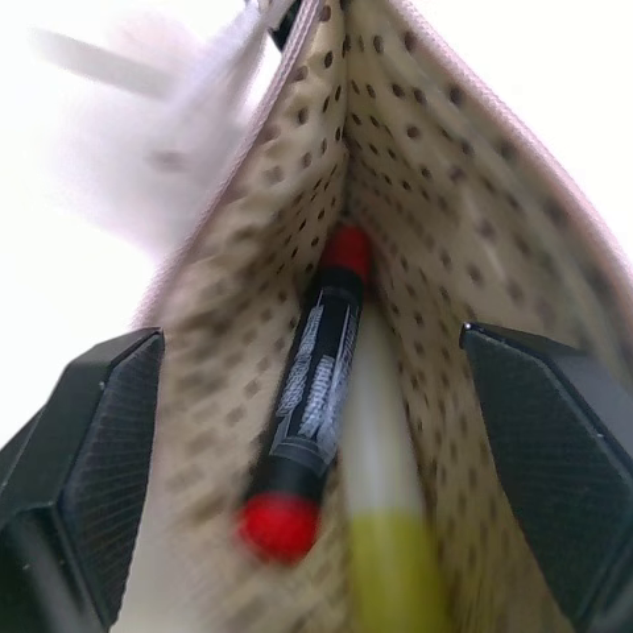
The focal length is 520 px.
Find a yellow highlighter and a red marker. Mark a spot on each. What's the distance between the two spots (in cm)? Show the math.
Yellow highlighter: pixel (387, 529), depth: about 14.5 cm
Red marker: pixel (311, 397), depth: about 14.7 cm
Gap in the image plane: about 4.2 cm
Depth gap = 14.7 - 14.5 = 0.2 cm
Straight-line distance = sqrt(gap in the image plane^2 + depth gap^2) = sqrt(4.2^2 + 0.2^2) = 4.2 cm
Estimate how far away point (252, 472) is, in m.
0.141
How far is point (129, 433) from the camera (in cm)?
7.6
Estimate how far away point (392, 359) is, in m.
0.168
